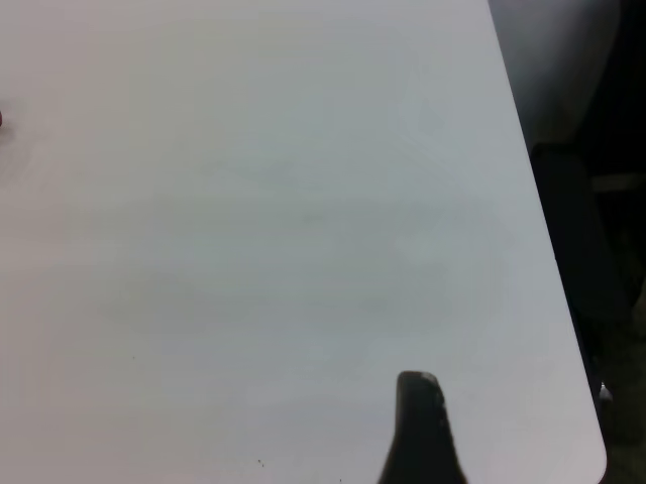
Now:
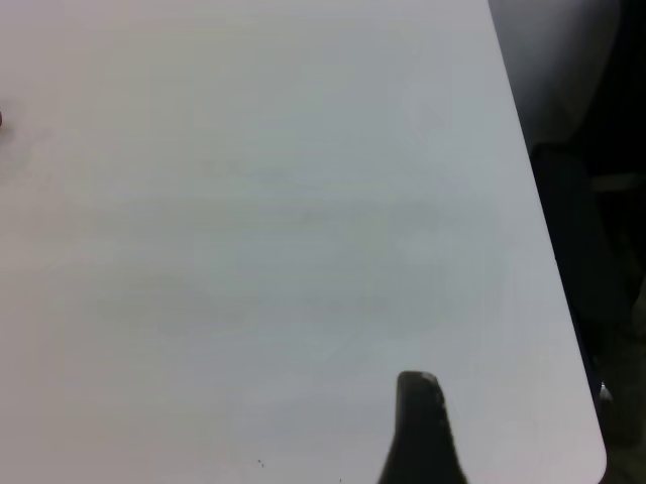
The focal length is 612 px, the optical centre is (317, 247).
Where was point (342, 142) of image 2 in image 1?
[342, 142]
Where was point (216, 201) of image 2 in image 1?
[216, 201]
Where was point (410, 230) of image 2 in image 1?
[409, 230]
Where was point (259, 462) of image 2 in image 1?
[259, 462]
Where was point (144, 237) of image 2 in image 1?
[144, 238]
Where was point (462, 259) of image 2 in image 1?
[462, 259]
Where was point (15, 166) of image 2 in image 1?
[15, 167]
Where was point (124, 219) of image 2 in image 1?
[124, 219]
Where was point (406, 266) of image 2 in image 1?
[405, 266]
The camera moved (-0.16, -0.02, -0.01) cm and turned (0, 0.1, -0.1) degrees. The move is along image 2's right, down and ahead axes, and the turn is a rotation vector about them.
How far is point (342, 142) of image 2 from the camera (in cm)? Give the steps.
Same point in image 1: (342, 142)
Lens distortion: small
Corrected for the turn = (342, 142) rotated by (0, -0.1, 0.1) degrees = (341, 142)
Shift in x = 341 - 342 = -1 px, too small to triangulate
Estimated depth: about 59.4 cm
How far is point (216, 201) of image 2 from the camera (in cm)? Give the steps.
Same point in image 1: (216, 201)
Lens distortion: small
Corrected for the turn = (216, 201) rotated by (0, -0.1, 0.1) degrees = (215, 201)
Shift in x = 215 - 216 = -1 px, too small to triangulate
Estimated depth: about 55.6 cm
